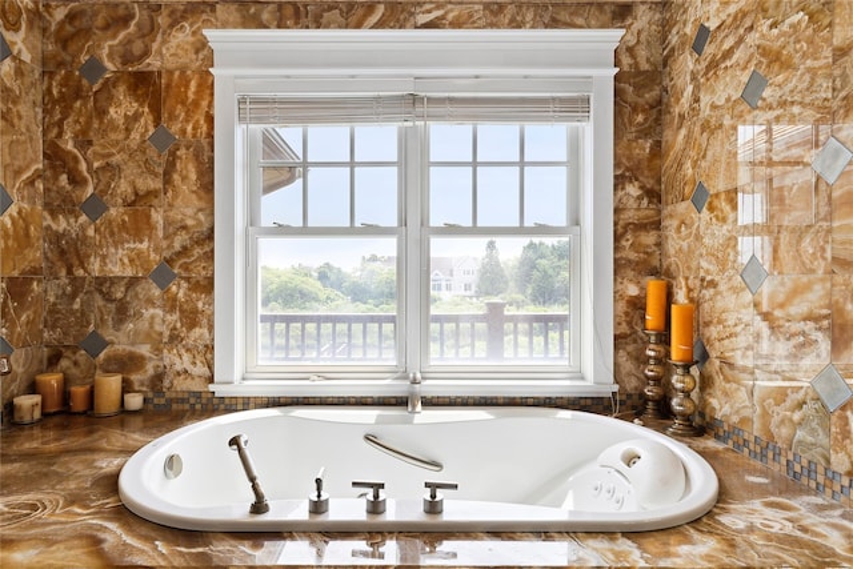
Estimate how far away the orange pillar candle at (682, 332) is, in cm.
189.1
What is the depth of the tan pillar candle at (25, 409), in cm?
202.9
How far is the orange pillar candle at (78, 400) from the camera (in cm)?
214.8
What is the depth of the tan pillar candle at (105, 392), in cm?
212.7
